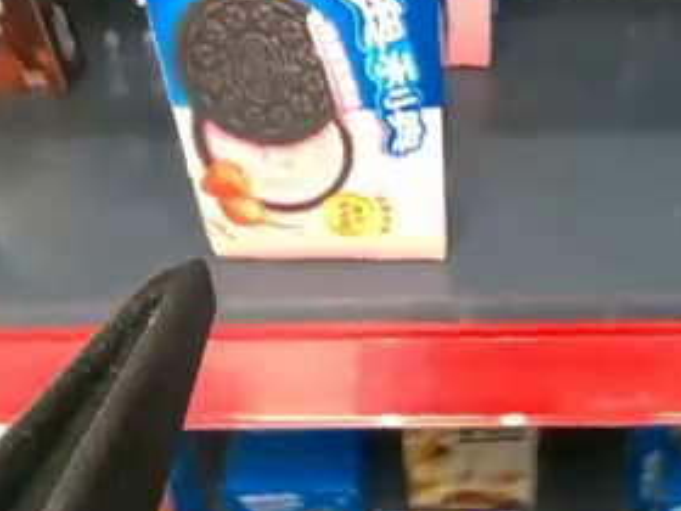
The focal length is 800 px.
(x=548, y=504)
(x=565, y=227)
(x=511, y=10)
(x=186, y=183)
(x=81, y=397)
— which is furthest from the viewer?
(x=548, y=504)

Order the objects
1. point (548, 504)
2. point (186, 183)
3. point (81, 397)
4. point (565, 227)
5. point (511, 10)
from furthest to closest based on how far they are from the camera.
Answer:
point (548, 504), point (511, 10), point (186, 183), point (565, 227), point (81, 397)

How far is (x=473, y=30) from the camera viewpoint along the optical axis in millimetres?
443

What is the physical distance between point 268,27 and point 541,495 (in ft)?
1.762

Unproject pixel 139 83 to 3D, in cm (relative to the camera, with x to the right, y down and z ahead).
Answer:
(-11.0, -9.6, 48.3)

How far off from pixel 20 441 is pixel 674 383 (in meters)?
0.254

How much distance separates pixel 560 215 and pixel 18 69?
316mm

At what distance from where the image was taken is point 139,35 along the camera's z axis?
1.765 feet

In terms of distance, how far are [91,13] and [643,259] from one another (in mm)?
404

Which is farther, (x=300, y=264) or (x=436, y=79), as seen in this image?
(x=300, y=264)

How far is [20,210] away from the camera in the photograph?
1.277ft

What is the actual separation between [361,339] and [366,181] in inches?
2.35

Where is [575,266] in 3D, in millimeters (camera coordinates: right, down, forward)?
(95, 4, 310)

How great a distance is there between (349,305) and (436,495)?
411 mm

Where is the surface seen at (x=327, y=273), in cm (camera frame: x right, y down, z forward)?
(-0.3, 0.8, 32.5)

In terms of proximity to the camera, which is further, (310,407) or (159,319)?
(310,407)

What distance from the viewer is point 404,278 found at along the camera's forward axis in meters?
0.317

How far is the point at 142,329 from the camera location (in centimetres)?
11.1

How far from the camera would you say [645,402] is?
28.8 centimetres

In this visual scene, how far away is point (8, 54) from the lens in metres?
0.476

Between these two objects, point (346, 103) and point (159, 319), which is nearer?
point (159, 319)

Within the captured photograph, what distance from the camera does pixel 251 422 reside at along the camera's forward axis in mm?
319

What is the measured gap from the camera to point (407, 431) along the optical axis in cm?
64.2
